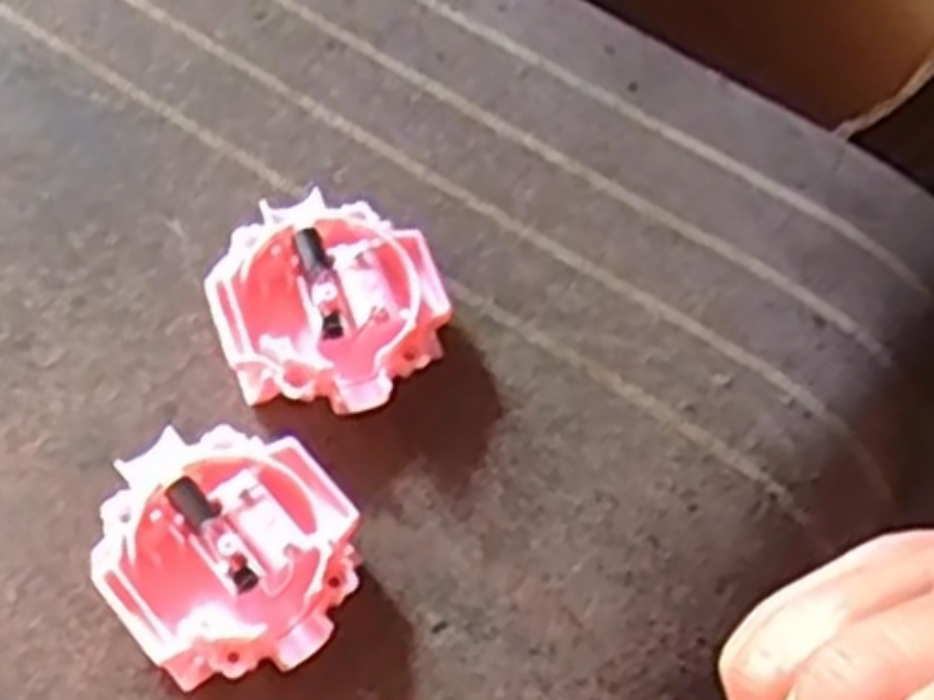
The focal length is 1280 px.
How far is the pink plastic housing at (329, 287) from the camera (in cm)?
29.9
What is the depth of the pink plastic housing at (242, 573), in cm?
27.1
